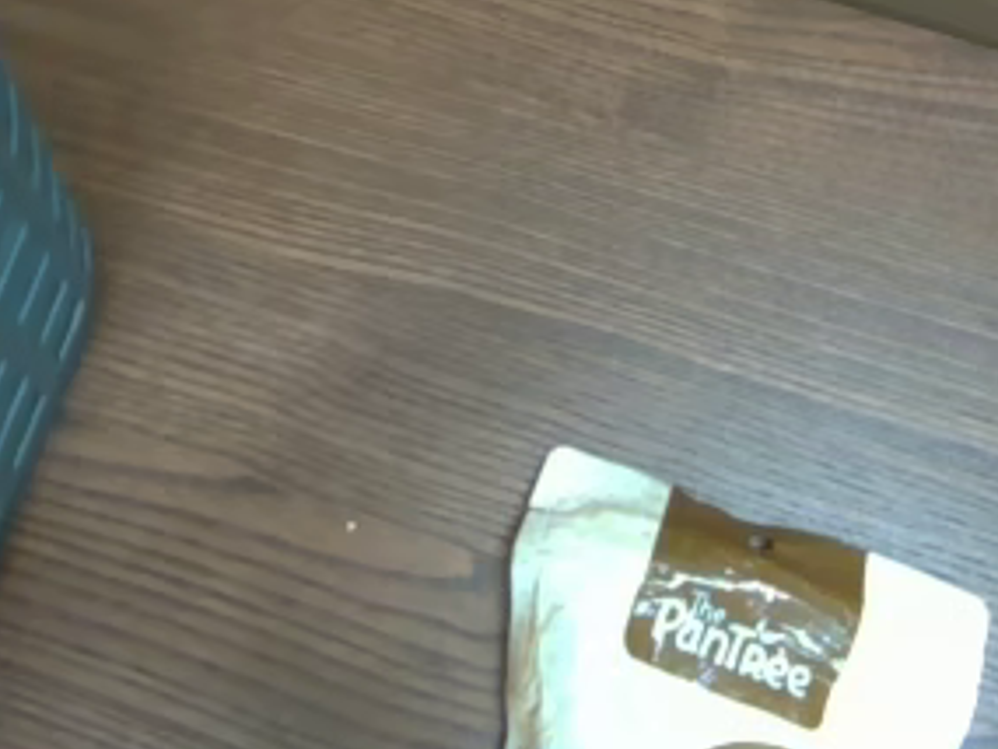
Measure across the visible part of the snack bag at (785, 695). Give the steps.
Physical size ≈ 14.8 cm
Edge pixels: (509, 656), (967, 722)
Apparent size = sqrt((967 - 509)^2 + (722 - 656)^2) = 463 px
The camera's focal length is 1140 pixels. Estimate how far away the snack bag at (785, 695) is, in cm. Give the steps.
Depth = focal length * physical size / apparent size = 1140 * 14.8 / 463 = 36.4 cm
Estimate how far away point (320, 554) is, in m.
0.387
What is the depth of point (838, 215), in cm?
43.5
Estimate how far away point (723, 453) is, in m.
0.401
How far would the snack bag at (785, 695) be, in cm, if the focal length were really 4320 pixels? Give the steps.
Depth = focal length * physical size / apparent size = 4320 * 14.8 / 463 = 138.1 cm
